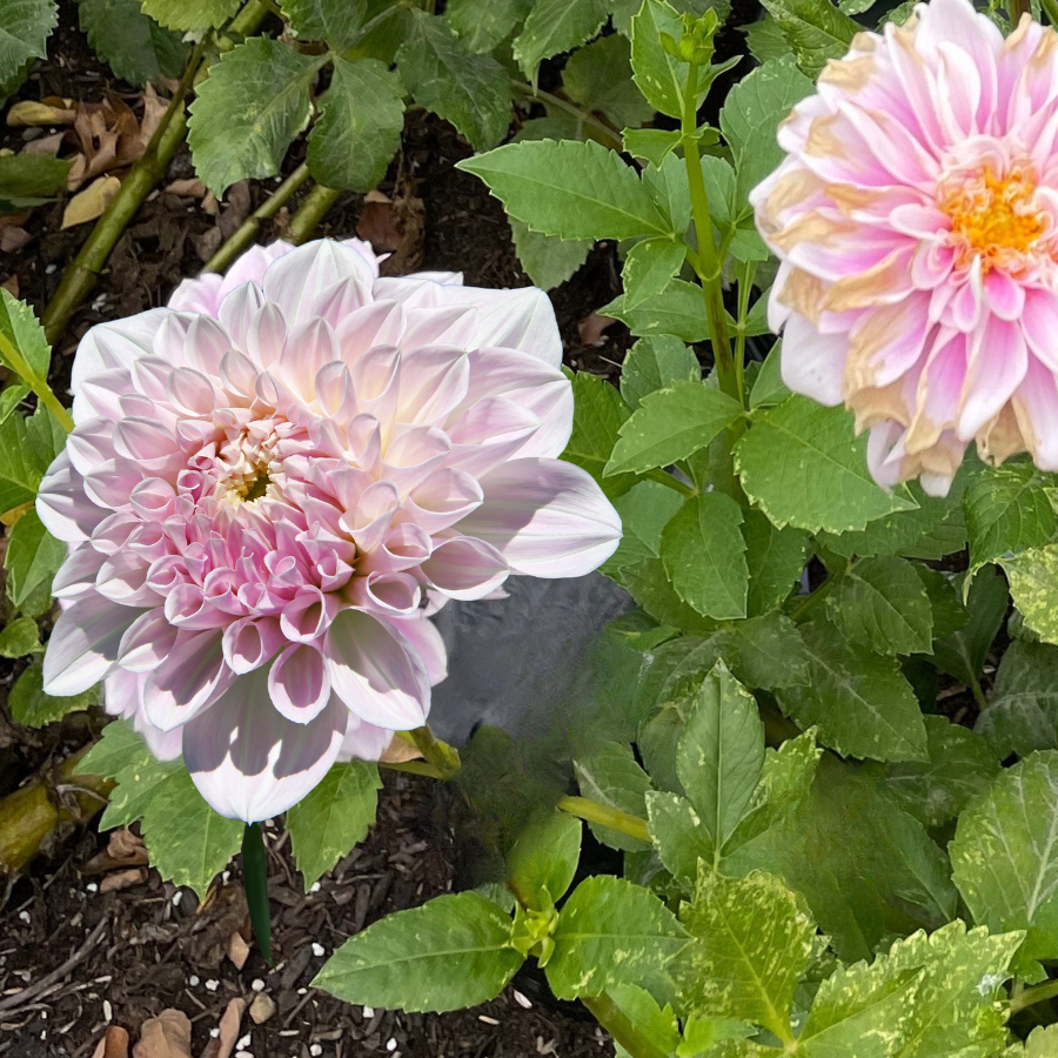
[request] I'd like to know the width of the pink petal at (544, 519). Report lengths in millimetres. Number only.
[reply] 40
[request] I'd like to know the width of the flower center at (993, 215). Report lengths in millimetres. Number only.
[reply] 34
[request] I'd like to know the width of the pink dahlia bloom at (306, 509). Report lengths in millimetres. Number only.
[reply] 199
